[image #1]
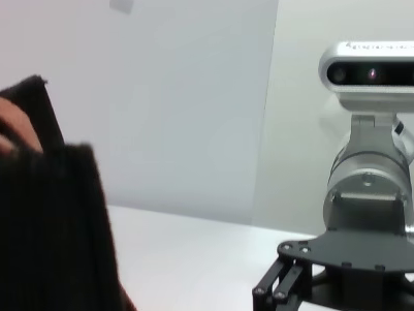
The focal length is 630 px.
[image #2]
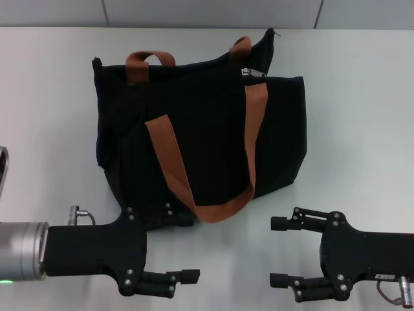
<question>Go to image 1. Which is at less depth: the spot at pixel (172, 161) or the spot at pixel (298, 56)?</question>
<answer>spot at pixel (172, 161)</answer>
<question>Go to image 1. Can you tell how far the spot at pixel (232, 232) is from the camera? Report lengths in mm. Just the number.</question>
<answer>795</answer>
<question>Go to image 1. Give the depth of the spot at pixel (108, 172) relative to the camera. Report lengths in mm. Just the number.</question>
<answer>862</answer>
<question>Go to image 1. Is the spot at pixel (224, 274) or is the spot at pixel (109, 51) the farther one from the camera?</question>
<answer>spot at pixel (109, 51)</answer>
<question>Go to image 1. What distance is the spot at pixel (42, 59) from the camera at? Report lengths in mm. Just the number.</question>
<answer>838</answer>
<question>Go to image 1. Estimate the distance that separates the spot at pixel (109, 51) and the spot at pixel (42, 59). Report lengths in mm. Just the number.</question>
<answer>90</answer>
